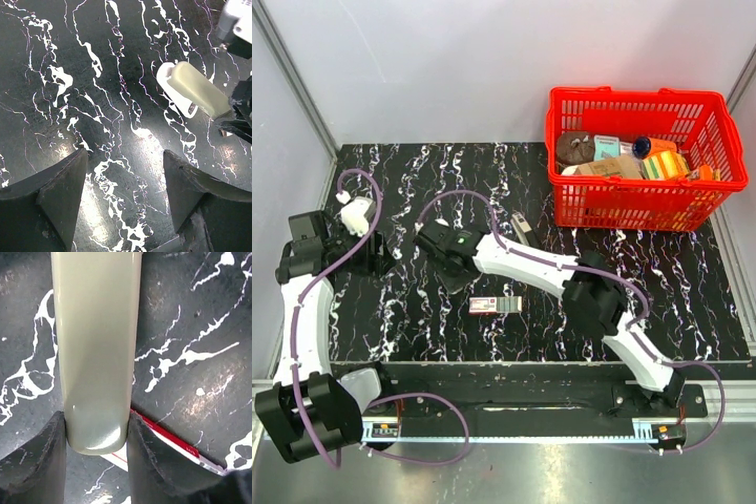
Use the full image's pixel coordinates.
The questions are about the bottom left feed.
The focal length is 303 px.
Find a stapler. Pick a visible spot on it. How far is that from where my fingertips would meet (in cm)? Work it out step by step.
Where the fingertips would meet: at (98, 420), depth: about 14.9 cm
Stapler: at (95, 309), depth: about 9.7 cm
Ahead = object depth - fingertip depth = 9.7 - 14.9 = -5.2 cm
Right of the fingertips: about 0.0 cm
Down from the fingertips: about -4.2 cm
Straight-line distance = sqrt(ahead^2 + right^2 + down^2) = sqrt((-5.2)^2 + 0.0^2 + (-4.2)^2) = 6.7 cm
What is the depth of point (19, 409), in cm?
21.1
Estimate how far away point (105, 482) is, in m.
0.236
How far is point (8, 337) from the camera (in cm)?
18.9
